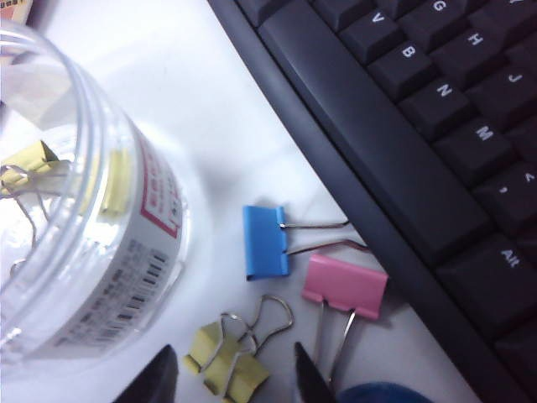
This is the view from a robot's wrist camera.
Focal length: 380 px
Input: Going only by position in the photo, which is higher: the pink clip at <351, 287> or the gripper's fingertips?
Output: The pink clip at <351, 287>.
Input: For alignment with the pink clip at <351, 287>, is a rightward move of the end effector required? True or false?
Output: True.
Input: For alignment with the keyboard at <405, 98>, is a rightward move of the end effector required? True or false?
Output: True.
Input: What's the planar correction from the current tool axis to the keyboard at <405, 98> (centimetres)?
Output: Right: 5.3 centimetres, up: 4.3 centimetres.
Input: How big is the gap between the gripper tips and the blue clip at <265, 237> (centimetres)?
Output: Approximately 4.7 centimetres.
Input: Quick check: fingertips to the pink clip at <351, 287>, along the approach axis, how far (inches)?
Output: Approximately 1.2 inches.
